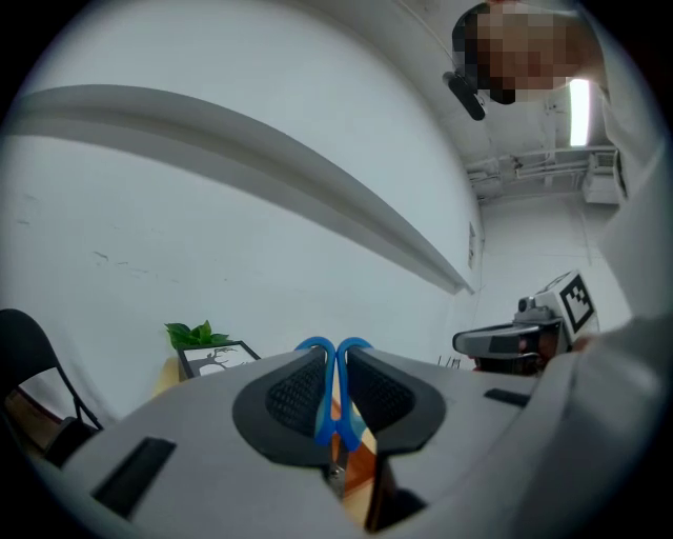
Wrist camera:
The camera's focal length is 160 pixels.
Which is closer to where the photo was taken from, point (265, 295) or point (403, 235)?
point (265, 295)
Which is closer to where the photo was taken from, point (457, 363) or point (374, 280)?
point (374, 280)
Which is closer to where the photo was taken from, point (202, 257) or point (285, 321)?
point (202, 257)
